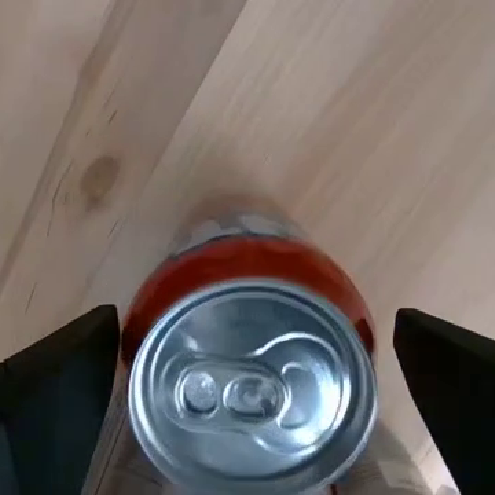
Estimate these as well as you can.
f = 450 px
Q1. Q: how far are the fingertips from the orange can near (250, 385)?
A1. ~1.8 cm

